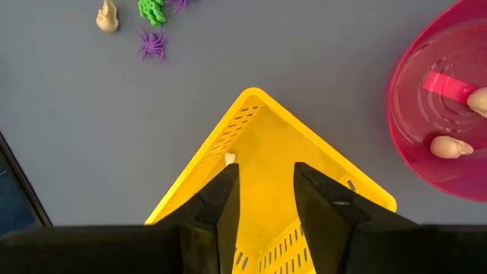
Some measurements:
Q1. Distance from the end of the fingers to the pink bowl @ (440, 114), please.
A1. Close to 144 mm.

Q2. Would the gripper still be short of the yellow tray @ (259, 144) after advancing 200 mm in the direction it points?
A2. no

